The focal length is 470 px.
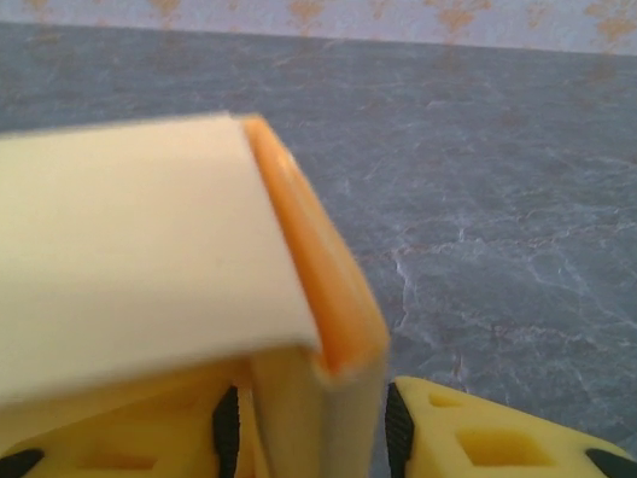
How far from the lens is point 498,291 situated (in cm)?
18.1

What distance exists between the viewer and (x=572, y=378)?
0.15 m

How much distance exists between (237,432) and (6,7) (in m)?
0.57

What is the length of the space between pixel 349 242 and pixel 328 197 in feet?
0.12

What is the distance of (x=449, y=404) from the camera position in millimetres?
79

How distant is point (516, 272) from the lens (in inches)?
7.47

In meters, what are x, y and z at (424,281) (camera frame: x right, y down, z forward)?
(0.041, 0.016, 0.184)

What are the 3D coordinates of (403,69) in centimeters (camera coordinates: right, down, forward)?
(6.9, -13.9, 38.1)

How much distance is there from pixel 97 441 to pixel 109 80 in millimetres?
341

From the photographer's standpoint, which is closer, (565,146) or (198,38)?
(565,146)

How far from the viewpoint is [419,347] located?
0.522ft

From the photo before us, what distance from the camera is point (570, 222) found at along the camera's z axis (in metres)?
0.22

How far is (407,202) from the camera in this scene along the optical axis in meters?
0.23

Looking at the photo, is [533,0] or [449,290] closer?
[449,290]

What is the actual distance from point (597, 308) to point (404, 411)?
130 millimetres

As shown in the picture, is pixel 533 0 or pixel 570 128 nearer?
pixel 570 128

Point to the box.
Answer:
(331,322)

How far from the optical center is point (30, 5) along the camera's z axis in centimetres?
47.5
